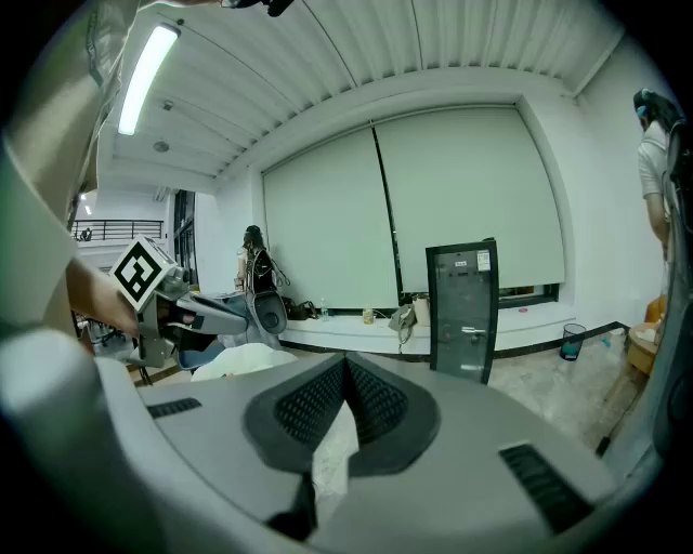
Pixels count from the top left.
Between the spot at (x=275, y=211) and the spot at (x=426, y=335), the more distant from the lens is the spot at (x=275, y=211).
Seen from the camera, the spot at (x=309, y=123) lies at a depth of 150cm.
Relative to the camera, the spot at (x=260, y=224) sits at a depth of 211cm.
